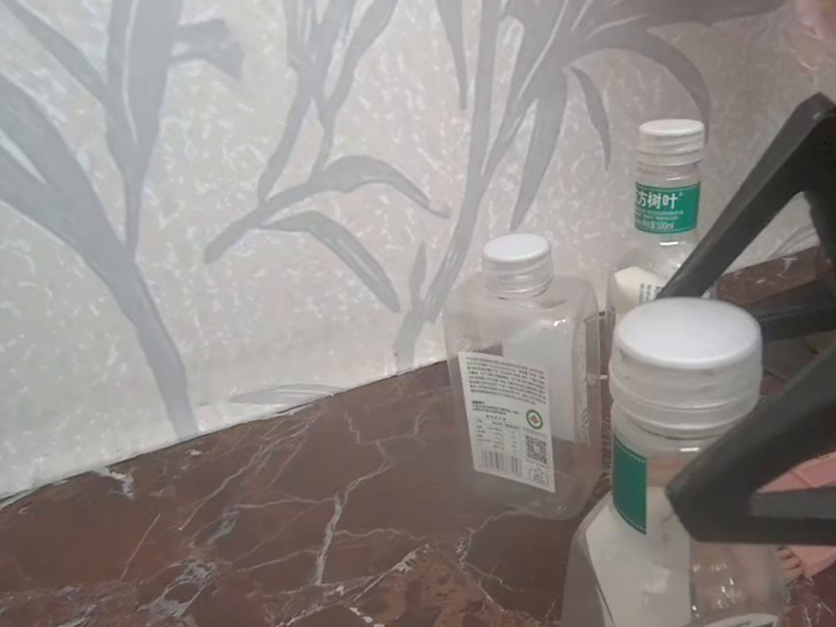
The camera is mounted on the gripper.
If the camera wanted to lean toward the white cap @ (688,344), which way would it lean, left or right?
right
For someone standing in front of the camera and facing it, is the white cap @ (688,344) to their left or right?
left
